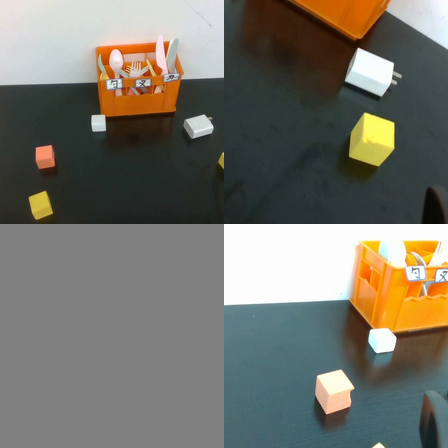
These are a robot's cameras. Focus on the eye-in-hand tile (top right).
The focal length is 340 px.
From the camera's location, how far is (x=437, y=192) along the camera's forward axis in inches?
4.34

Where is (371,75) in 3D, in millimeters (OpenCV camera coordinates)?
(44, -45, 428)

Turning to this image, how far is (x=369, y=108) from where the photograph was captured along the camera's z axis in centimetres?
42.5

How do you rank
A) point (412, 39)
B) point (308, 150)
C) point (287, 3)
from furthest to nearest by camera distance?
point (412, 39) → point (287, 3) → point (308, 150)

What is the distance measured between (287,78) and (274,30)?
87 millimetres

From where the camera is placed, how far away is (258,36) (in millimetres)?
429

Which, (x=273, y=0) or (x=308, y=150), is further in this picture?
(x=273, y=0)

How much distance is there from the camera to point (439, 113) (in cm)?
47.2

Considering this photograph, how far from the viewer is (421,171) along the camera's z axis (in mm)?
391

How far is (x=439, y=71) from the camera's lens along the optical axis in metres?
0.54

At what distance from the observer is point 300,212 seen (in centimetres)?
30.2

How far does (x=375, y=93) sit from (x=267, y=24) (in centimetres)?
16.9

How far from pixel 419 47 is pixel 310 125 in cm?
28.0

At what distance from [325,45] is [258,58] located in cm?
10.6

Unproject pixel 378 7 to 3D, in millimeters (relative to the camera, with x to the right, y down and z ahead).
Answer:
(57, -143, 479)

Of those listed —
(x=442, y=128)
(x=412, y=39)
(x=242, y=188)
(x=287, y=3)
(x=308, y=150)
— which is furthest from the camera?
(x=412, y=39)

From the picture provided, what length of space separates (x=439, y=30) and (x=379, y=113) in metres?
0.25

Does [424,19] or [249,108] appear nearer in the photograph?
[249,108]

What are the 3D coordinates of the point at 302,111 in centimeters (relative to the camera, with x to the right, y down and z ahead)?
(-3.8, -0.1, 37.8)

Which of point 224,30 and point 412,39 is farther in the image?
point 412,39

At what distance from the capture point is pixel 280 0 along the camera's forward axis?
497 mm

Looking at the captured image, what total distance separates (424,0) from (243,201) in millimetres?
451

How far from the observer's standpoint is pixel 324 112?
1.282 ft
